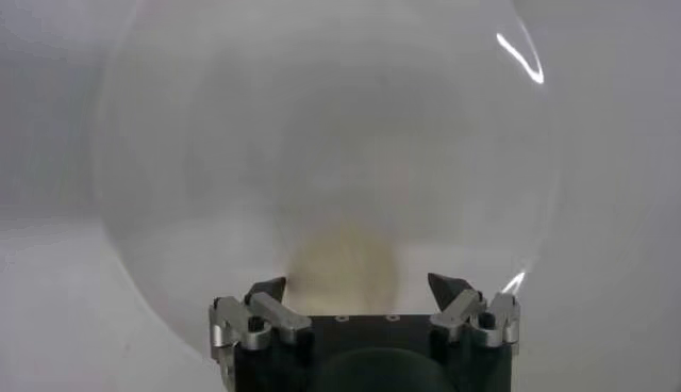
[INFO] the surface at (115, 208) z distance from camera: 0.21 m.
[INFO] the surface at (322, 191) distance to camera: 0.25 m.
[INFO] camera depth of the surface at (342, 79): 0.24 m.
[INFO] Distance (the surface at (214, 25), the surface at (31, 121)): 0.12 m.
